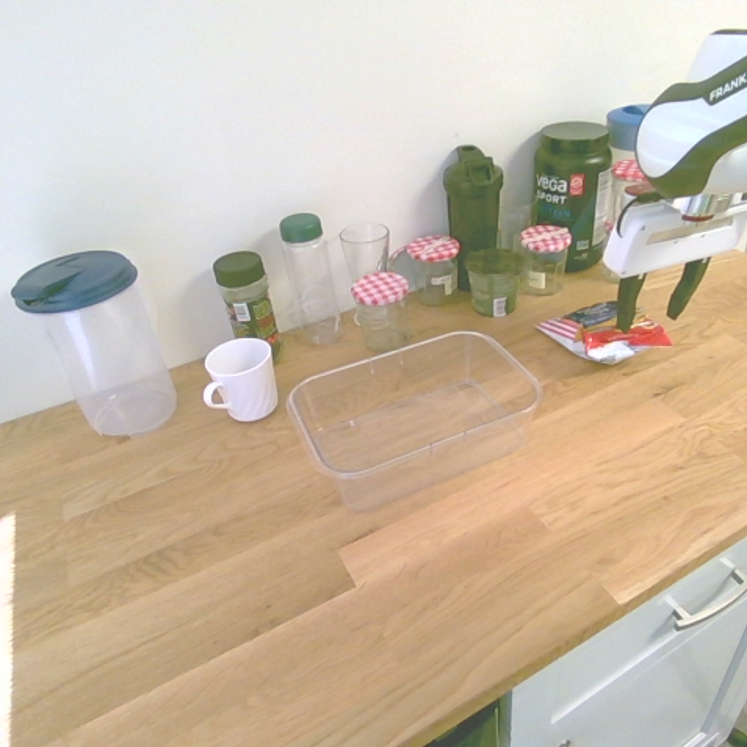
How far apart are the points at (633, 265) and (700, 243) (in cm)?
10.1
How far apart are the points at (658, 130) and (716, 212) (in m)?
0.18
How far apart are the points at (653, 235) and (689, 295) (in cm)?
14.7
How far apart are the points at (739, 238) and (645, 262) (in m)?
0.15
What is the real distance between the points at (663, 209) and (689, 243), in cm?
6.9
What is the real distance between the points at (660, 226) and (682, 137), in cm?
17.4
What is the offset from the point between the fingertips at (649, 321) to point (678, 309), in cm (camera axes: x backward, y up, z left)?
-0.1, 1.7, -4.0
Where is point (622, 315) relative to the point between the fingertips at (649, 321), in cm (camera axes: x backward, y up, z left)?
3.1, 0.5, 4.5
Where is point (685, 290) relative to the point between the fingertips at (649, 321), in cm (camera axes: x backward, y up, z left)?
1.7, 3.9, -4.1
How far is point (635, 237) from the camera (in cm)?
68.6
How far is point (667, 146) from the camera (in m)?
0.54
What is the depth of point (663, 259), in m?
0.73
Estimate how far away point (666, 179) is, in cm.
55.6
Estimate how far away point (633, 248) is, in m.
0.70
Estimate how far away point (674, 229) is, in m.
0.71
